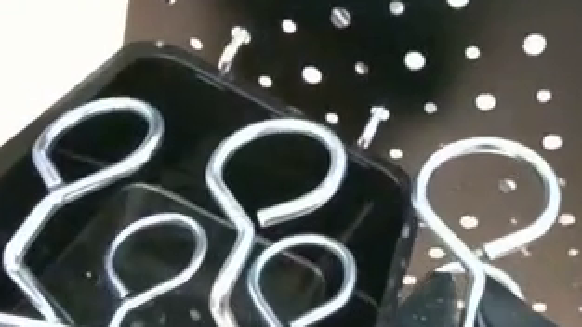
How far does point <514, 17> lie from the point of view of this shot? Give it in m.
0.174 m or so.
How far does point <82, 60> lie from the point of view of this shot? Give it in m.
0.509 m or so.
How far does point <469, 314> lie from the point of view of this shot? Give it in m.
0.083 m or so.
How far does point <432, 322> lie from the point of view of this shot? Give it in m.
0.077 m or so.
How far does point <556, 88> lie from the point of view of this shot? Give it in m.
0.181 m or so.
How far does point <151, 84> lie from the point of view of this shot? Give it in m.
0.199 m or so.
